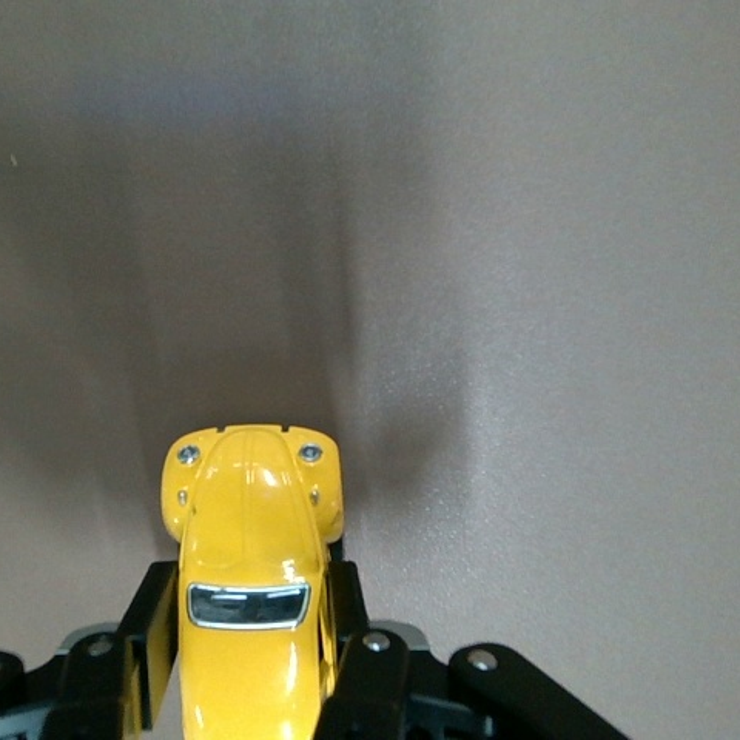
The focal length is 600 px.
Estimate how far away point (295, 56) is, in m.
0.147
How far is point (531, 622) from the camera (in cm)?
17.2
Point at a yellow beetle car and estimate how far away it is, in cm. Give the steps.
Location: (253, 509)
Edge pixels: (179, 582), (324, 582)
Size in the image = 324 - 179 = 145 px
True size: about 3.3 cm
Distance = focal length * true size / size in the image = 600 * 3.3 / 145 = 13.7 cm
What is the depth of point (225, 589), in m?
0.134
